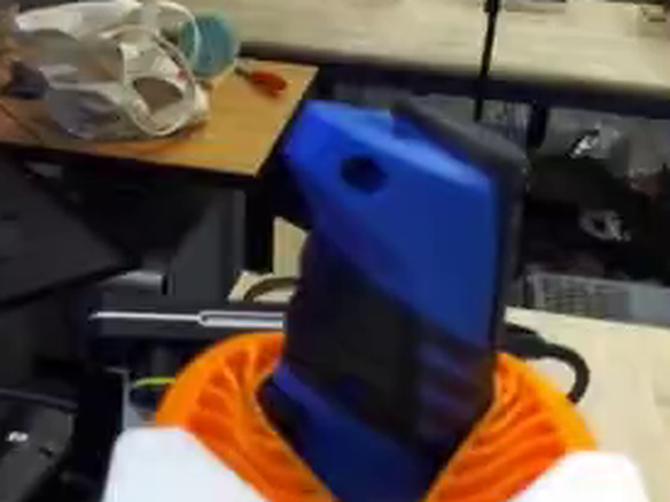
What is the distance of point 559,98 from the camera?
2061 millimetres

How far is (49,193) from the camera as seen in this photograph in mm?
958

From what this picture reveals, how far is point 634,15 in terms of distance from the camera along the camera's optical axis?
264.0cm

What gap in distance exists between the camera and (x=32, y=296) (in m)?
0.803

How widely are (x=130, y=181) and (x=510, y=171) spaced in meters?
1.192

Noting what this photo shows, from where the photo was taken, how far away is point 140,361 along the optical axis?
291 mm

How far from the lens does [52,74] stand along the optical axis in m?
1.327

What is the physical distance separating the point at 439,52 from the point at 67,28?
89.7 centimetres

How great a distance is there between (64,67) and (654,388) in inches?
37.38

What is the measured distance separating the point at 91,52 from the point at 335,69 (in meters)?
0.716

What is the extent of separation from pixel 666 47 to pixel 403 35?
0.772 metres

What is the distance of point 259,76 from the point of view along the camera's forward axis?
162.8 centimetres

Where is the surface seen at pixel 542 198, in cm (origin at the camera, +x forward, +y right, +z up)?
(279.7, 65.2, 16.4)

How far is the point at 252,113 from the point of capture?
1.489m

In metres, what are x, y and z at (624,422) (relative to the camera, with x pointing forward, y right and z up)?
(0.762, 0.252, -0.150)

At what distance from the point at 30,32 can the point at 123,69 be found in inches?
6.27

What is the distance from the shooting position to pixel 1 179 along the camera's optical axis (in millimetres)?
984

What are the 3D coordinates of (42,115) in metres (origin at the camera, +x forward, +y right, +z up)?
(1.422, -0.457, 0.211)
